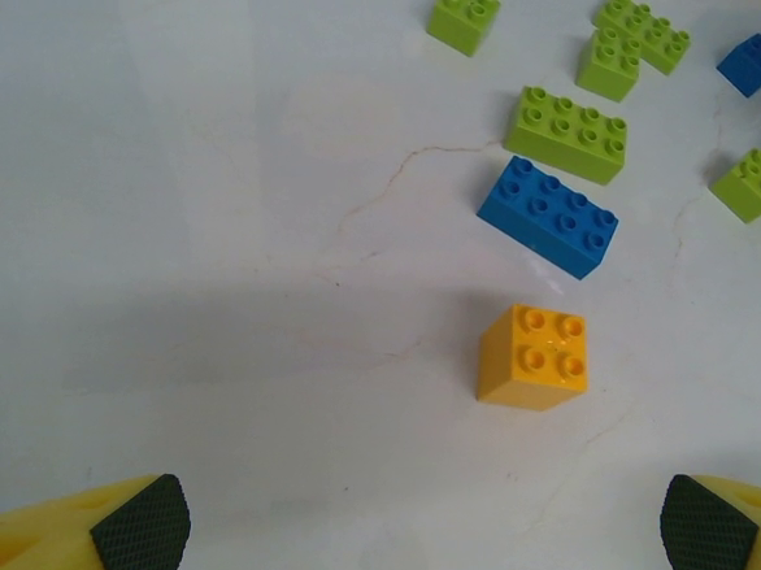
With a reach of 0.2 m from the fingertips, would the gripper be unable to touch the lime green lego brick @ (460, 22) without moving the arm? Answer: Yes.
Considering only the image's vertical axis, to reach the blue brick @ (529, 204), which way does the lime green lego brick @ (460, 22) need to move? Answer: Down.
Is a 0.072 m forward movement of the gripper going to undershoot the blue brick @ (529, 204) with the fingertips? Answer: Yes.
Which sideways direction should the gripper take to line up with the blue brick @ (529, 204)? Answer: Right.
